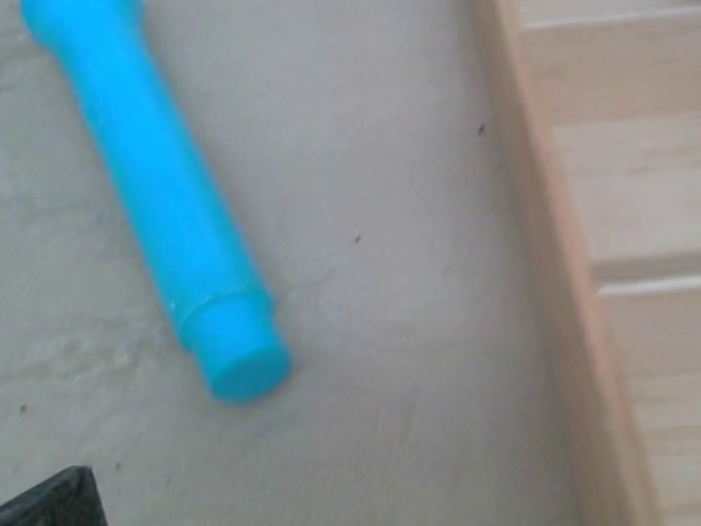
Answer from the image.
[request] Give the depth of the point at (384, 137) relative to the camera.
[reply] The depth is 0.271 metres.
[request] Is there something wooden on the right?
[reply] Yes, a wooden item.
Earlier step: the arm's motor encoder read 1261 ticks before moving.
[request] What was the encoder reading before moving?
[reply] The encoder read 1261 ticks.
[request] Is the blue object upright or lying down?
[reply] The blue object is lying down.
[request] What is the distance between the camera and the point at (69, 325)?
[reply] Maybe 0.238 metres.
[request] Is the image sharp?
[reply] No, it's somewhat blurry.
[request] Compared with the point at (477, 42), is the light blue cylinder at (154, 180) closer to the camera?
[reply] Yes
